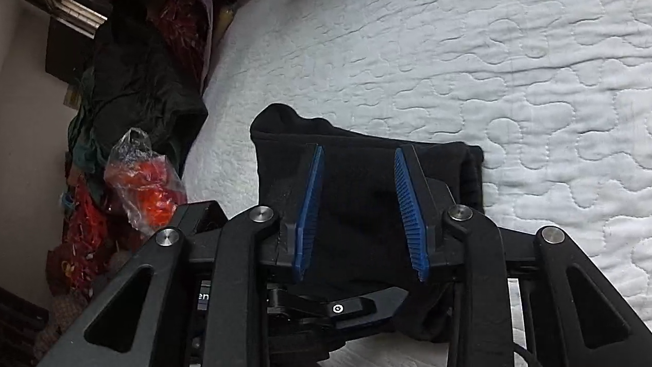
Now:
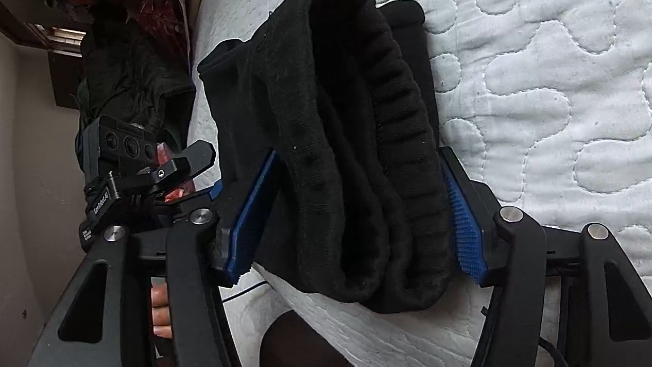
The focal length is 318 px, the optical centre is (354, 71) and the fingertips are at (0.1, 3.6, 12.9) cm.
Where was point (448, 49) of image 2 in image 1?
[493, 181]
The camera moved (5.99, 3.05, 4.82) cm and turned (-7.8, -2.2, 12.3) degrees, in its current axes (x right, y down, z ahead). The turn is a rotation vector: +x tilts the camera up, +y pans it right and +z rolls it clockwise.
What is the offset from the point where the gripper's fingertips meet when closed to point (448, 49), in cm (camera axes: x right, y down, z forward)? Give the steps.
Same point in image 1: (493, 181)
Lens distortion: too large to triangulate
Depth ≈ 11.5 cm
Right of the camera = (x - centre x) × depth / focal length = (448 - 354) × 11.5 / 318 = 3.4 cm
Down from the camera = (y - centre y) × depth / focal length = (49 - 71) × 11.5 / 318 = -0.8 cm
Offset = (right, down, depth) - fingertips = (3.4, -0.8, 11.5) - (0.1, 3.6, 12.9) = (3.3, -4.4, -1.4) cm
Between the fingers? no
